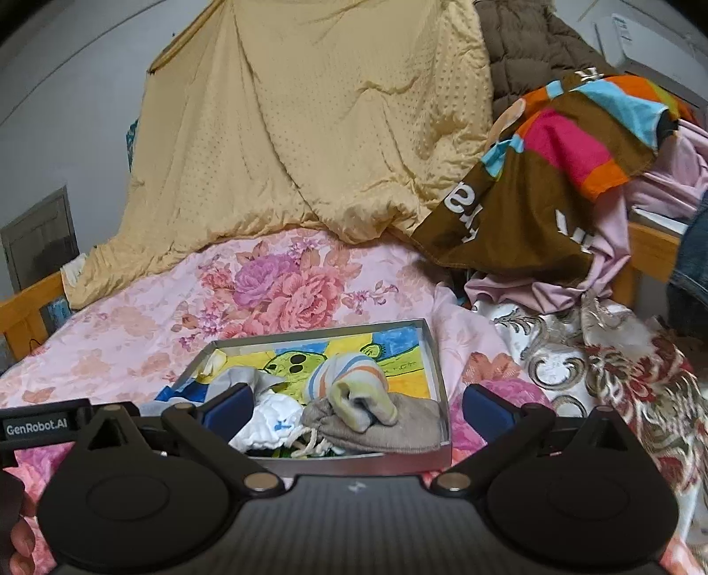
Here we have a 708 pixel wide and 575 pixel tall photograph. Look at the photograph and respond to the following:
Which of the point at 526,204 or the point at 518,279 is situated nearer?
the point at 526,204

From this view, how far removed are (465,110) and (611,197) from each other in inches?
14.20

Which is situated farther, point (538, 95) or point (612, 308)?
point (538, 95)

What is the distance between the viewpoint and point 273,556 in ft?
0.121

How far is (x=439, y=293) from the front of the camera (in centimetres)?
54.9

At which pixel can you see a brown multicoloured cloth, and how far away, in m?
(544, 177), 0.367 m

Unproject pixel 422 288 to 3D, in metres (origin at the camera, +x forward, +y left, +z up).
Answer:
(0.581, -0.115, 0.033)

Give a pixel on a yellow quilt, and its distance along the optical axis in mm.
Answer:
(310,133), 791 mm

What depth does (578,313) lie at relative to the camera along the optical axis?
0.348 m

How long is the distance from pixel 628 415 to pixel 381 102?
36.01 inches

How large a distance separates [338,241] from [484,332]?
380 mm

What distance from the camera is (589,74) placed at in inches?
15.91

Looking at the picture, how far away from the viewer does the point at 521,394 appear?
28.8 cm

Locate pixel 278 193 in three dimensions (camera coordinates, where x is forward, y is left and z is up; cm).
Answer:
(73.4, 19.0, 27.1)

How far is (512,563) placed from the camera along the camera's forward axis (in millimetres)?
33

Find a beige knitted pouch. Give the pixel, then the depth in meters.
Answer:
(398,427), 0.264 meters

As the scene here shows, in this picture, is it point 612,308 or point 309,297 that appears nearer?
point 612,308

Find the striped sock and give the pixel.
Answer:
(350, 389)

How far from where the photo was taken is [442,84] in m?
0.565

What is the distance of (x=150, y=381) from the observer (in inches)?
16.97

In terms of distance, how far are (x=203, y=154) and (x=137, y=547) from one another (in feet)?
3.128
